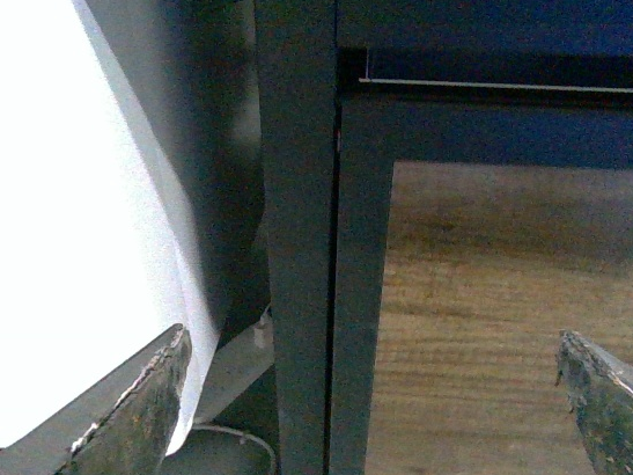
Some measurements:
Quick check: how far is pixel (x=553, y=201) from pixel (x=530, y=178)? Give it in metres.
0.018 metres
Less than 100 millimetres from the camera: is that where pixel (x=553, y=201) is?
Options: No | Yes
No
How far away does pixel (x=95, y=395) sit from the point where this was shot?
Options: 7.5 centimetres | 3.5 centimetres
7.5 centimetres
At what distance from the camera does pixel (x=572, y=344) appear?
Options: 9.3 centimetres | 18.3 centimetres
9.3 centimetres
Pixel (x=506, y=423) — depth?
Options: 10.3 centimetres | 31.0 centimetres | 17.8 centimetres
31.0 centimetres
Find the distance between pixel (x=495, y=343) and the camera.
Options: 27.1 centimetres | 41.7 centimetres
27.1 centimetres
